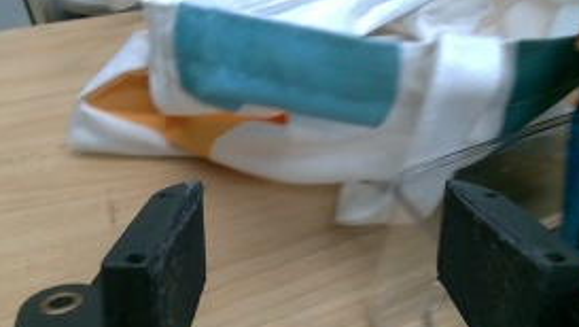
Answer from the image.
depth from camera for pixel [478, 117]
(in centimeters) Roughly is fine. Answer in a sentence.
The camera is separated from pixel [478, 117] by 17 centimeters.
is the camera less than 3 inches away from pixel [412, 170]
no
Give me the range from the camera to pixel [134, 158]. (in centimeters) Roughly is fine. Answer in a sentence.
Measured from the camera, pixel [134, 158] is 29 centimeters away.
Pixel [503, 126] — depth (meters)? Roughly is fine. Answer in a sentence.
Pixel [503, 126] is at a depth of 0.19 meters.
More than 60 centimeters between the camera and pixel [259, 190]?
no
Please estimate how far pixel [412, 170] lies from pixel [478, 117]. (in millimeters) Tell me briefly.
Straight-line distance, pixel [412, 170] to pixel [478, 117]: 29 millimeters.
